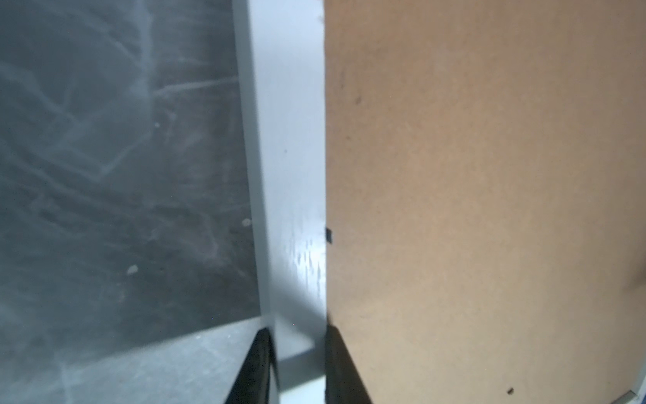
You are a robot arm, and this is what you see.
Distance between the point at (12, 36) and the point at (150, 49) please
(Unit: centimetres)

About 2.9 cm, straight-line.

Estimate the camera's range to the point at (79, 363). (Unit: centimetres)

Its depth is about 8.2 cm.

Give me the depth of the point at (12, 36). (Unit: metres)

The point at (12, 36) sits about 0.054 m away.

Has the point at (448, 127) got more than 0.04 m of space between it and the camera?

Yes

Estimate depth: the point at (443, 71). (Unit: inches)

About 3.3 in.

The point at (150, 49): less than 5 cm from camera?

No

